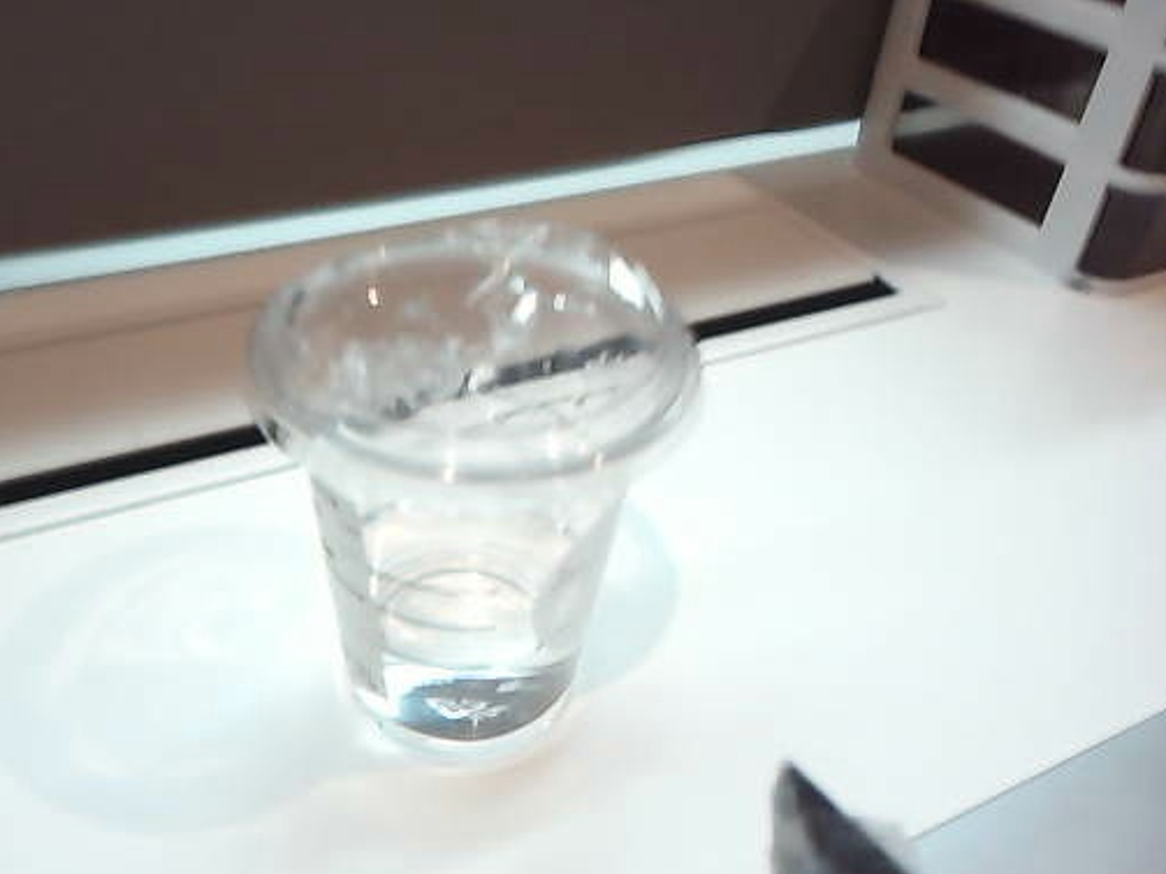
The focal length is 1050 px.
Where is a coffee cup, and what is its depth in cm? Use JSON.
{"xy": [469, 483], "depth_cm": 19.4}
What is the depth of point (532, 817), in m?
0.246
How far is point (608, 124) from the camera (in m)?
0.496
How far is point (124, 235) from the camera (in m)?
0.429
